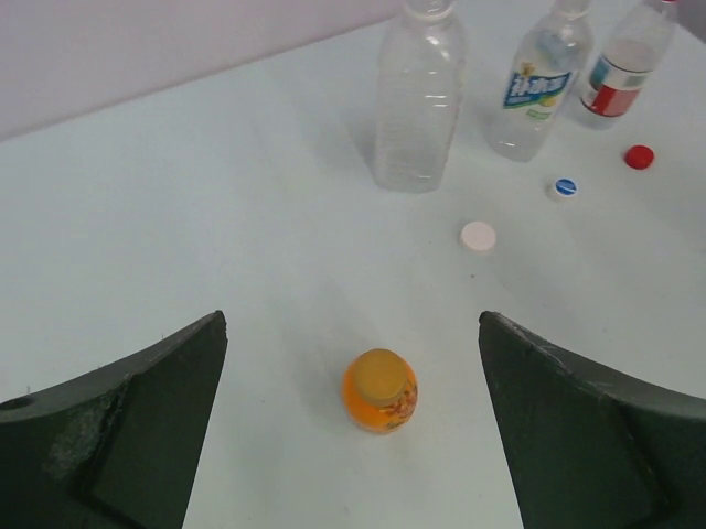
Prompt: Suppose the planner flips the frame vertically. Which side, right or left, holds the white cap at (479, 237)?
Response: right

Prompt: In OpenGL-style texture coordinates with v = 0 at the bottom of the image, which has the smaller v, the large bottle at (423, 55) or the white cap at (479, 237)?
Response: the white cap

